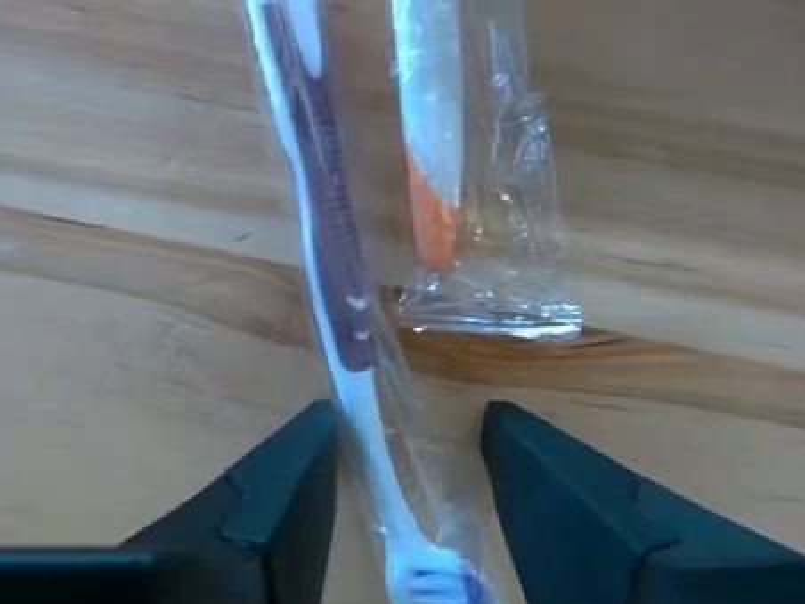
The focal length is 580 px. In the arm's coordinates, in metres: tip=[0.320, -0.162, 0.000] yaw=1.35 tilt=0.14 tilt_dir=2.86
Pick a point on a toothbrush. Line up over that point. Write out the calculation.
Toothbrush: pixel (437, 43)
Where the gripper would land: (413, 426)
Offset right in the image ~ 0.003 m
Offset up in the image ~ 0.066 m
Image right, in the arm's axes = (cos(yaw), sin(yaw)) = (cos(1.35), sin(1.35)) = (0.219, 0.976)
Image up, in the arm's axes = (-sin(yaw), cos(yaw)) = (-0.976, 0.219)
Move = offset right * image right + offset up * image up = 0.003 * (0.219, 0.976) + 0.066 * (-0.976, 0.219) = (-0.064, 0.017) m
New position = tip + move = (0.320, -0.162) + (-0.064, 0.017) = (0.256, -0.145) m
Distance to move = sqrt((-0.064)**2 + 0.017**2) = 0.066 m
Lined up already (within 0.02 m)? 0.066 >= 0.02, so no
